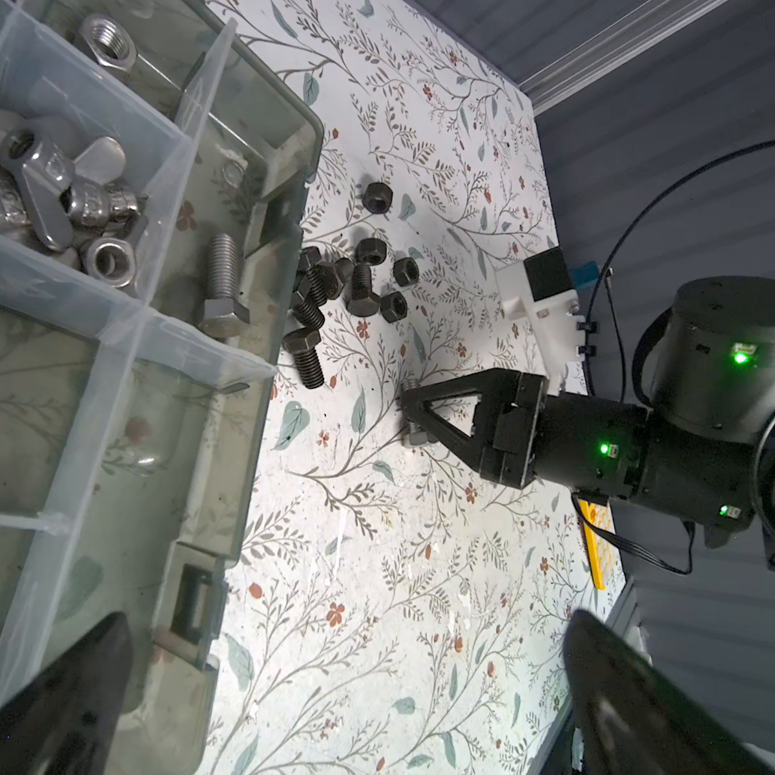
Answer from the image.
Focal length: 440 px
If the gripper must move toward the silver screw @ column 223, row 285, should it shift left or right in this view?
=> Left
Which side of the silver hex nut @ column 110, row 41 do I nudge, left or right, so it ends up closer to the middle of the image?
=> Left
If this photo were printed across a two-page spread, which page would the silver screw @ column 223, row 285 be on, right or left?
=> Left
